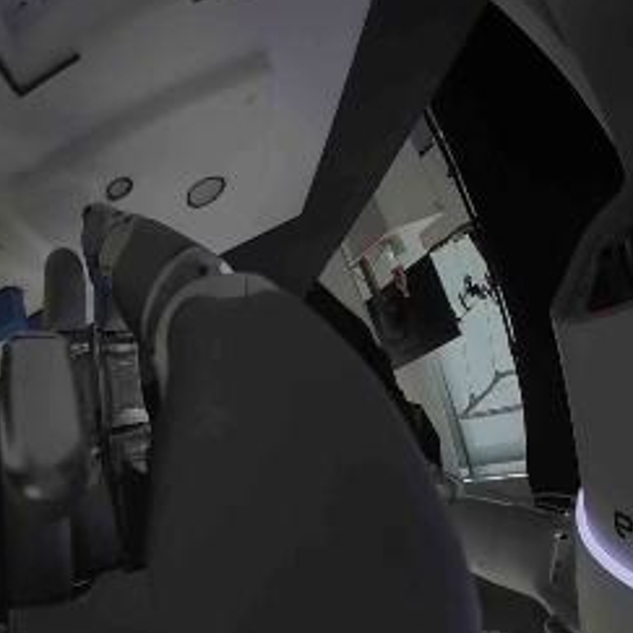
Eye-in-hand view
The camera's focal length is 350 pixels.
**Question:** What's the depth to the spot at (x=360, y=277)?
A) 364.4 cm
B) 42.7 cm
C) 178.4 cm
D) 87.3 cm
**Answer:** C) 178.4 cm

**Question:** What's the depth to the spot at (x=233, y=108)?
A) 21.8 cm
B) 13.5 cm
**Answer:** B) 13.5 cm

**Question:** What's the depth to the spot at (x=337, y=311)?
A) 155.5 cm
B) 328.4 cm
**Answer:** A) 155.5 cm

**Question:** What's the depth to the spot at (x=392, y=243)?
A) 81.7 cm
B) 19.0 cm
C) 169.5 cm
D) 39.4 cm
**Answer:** C) 169.5 cm

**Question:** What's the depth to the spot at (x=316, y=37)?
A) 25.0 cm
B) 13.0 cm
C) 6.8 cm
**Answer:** B) 13.0 cm

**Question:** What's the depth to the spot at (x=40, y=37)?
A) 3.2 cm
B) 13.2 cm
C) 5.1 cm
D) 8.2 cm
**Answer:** C) 5.1 cm

